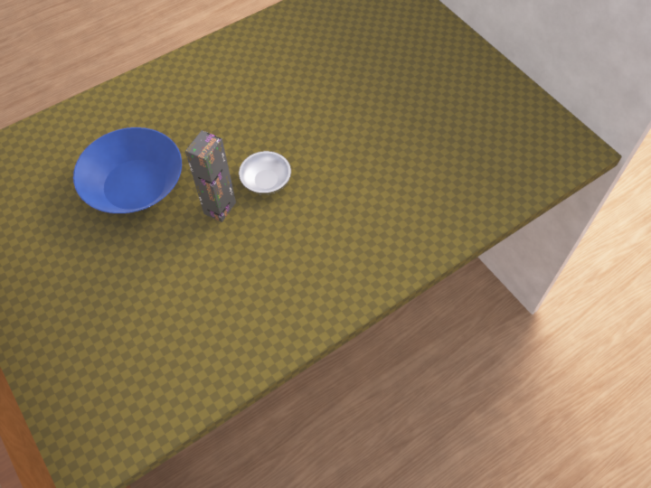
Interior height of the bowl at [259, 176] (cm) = 2.2
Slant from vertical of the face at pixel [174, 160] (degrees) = 38
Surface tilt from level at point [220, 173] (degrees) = 90
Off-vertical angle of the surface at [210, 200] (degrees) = 0
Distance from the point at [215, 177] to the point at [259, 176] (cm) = 14.9
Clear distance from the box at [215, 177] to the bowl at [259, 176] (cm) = 2.5
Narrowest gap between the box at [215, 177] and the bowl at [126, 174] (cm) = 5.0
